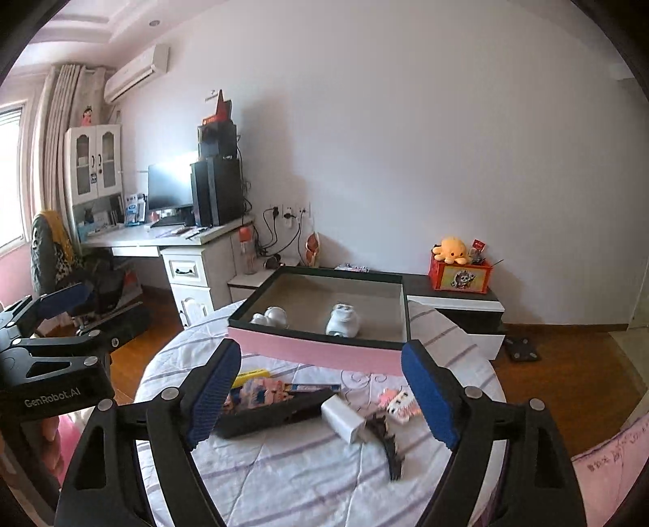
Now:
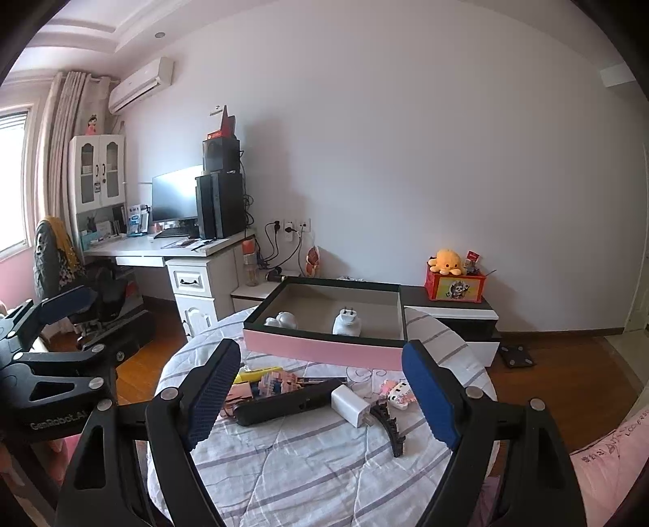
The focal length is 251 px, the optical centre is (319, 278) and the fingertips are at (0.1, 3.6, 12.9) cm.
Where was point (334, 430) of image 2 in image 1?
[324, 446]
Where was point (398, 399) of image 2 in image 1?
[399, 413]
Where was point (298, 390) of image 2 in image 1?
[284, 400]
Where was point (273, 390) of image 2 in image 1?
[256, 399]
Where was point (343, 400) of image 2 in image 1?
[334, 414]
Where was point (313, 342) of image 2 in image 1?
[304, 343]
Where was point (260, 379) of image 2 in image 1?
[242, 386]
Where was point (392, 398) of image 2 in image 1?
[391, 411]
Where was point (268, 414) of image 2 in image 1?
[250, 427]
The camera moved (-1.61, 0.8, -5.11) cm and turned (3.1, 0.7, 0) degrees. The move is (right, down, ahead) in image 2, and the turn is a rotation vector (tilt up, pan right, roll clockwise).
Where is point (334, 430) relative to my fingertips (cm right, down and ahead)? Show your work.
Match in image 1: (324, 446)
Lens distortion: too large to triangulate
Estimated depth ≈ 27.0 cm
Right of the camera ≈ 1.9 cm
Down from the camera ≈ 18.9 cm
From the fingertips = (right, down, depth) − fingertips = (1.9, 18.9, 27.0) − (0.1, 3.6, 12.9) = (1.8, 15.3, 14.1) cm
Would closing now pinch that exact spot? no
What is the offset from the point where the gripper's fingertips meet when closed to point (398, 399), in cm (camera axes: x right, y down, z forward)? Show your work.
Match in image 1: (399, 413)
Lens distortion: too large to triangulate
Estimated depth ≈ 29.0 cm
Right of the camera ≈ 10.4 cm
Down from the camera ≈ 16.0 cm
From the fingertips = (right, down, depth) − fingertips = (10.4, 16.0, 29.0) − (0.1, 3.6, 12.9) = (10.3, 12.4, 16.1) cm
Would closing now pinch that exact spot? no
